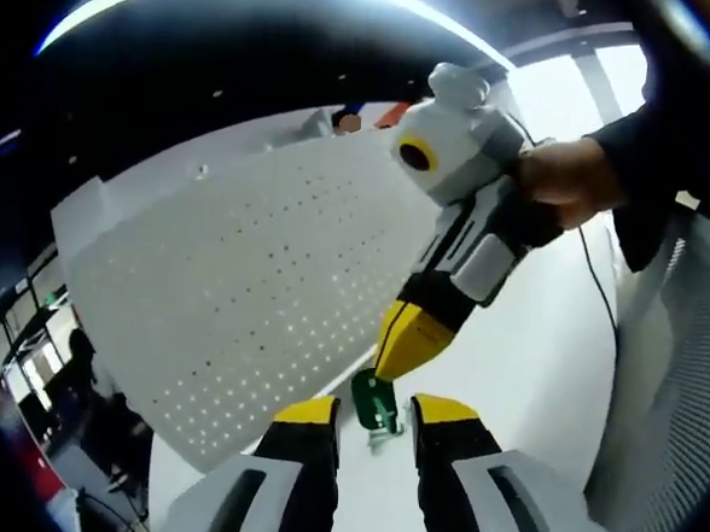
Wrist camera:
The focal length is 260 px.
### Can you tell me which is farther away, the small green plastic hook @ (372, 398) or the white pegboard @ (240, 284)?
the white pegboard

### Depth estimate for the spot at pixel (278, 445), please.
6.2 centimetres

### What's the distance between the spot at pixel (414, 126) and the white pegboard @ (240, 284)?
28.3 centimetres

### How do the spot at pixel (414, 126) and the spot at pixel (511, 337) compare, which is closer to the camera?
the spot at pixel (414, 126)

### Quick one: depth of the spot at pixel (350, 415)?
31.0 centimetres

